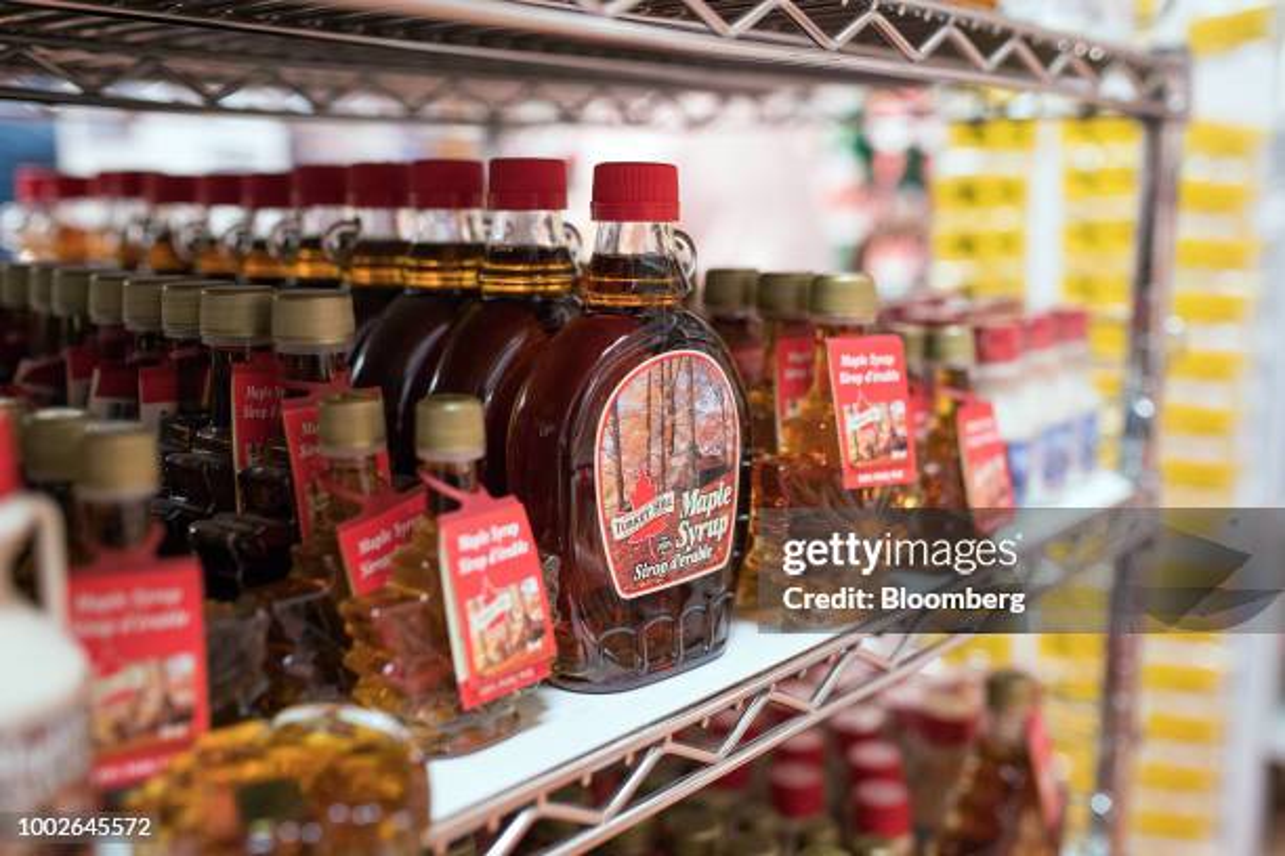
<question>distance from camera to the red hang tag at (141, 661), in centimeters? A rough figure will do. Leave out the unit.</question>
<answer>55</answer>
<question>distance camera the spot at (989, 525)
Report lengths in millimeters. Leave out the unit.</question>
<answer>821</answer>
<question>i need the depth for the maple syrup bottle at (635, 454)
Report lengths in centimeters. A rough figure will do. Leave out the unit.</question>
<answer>66</answer>
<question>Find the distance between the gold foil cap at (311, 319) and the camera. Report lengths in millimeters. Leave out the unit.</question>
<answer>625</answer>
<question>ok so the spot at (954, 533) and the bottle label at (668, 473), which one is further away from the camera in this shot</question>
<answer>spot at (954, 533)</answer>
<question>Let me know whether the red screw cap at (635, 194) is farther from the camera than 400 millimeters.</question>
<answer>yes</answer>
